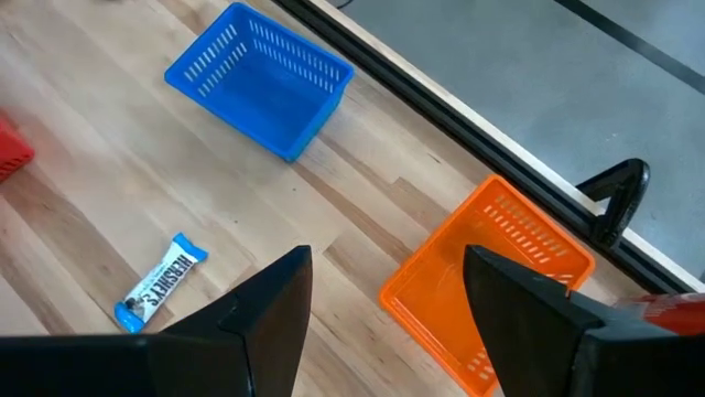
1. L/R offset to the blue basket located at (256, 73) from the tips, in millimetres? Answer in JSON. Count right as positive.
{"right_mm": -130}
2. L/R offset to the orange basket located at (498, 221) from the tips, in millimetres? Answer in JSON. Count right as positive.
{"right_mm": 125}
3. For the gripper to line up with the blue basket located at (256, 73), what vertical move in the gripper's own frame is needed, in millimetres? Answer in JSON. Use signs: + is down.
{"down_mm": -47}
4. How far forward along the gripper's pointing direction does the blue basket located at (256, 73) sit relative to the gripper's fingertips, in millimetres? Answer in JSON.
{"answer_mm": 335}
